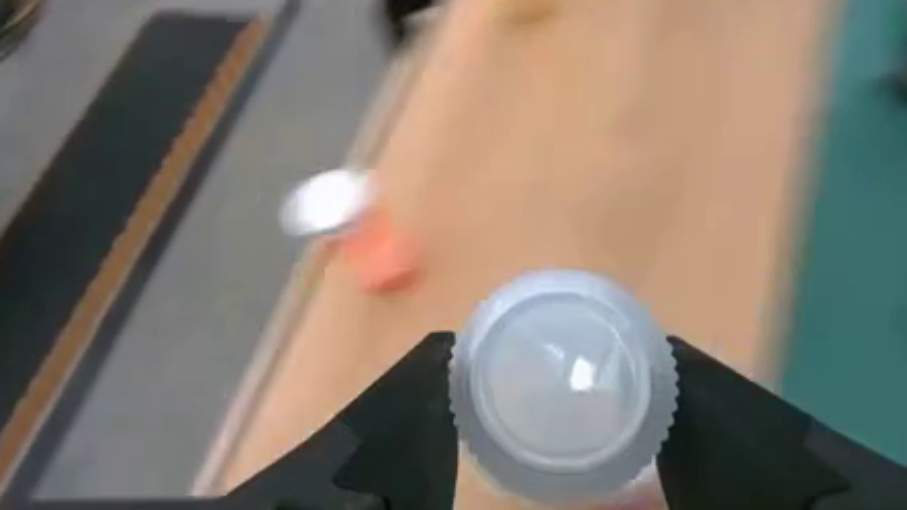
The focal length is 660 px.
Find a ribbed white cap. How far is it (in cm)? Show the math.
Location: (509, 411)
Opposite edges: (563, 270), (563, 504)
Span in pixels = 504 − 270 = 234 px
Physical span ≈ 3.1 cm
Distance = focal length × physical span / span in pixels = 660 × 3.1 / 234 = 8.7 cm
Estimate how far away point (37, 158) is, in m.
1.998
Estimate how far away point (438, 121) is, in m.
0.327
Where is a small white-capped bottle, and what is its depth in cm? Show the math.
Location: (560, 386)
Opposite edges: (563, 270), (563, 504)
Span in pixels = 504 − 270 = 234 px
Physical span ≈ 3.1 cm
Distance = focal length × physical span / span in pixels = 660 × 3.1 / 234 = 8.7 cm
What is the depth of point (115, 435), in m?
1.450
